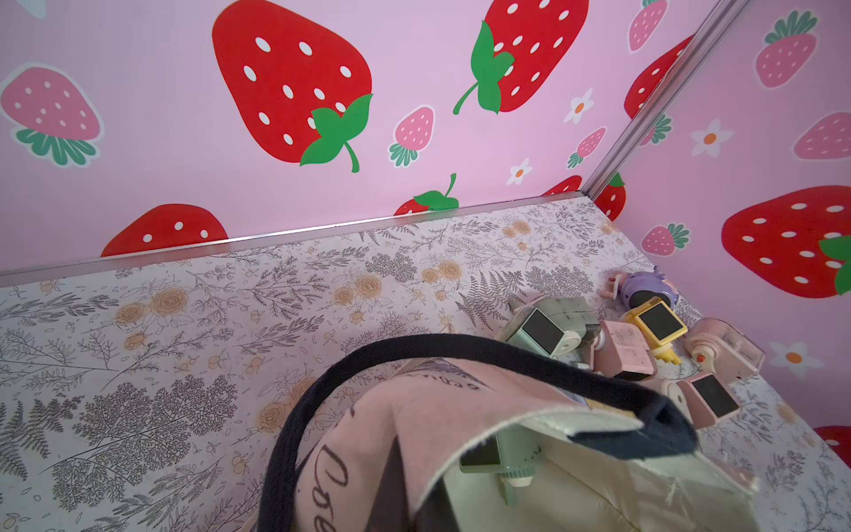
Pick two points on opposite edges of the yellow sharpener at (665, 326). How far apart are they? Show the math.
Physical span ~ 5.5 cm
Opposite edges: (647, 343), (677, 316)
Span in the image = sqrt((677 - 647)**2 + (343 - 316)**2) = 40 px
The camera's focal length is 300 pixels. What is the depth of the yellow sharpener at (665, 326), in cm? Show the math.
Depth = focal length * physical span / span in the image = 300 * 5.5 / 40 = 41.2 cm
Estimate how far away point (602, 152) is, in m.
0.669
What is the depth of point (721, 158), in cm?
55.0
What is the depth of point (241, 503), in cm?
28.5
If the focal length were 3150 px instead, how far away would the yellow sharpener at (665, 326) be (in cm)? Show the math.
Depth = focal length * physical span / span in the image = 3150 * 5.5 / 40 = 433.1 cm
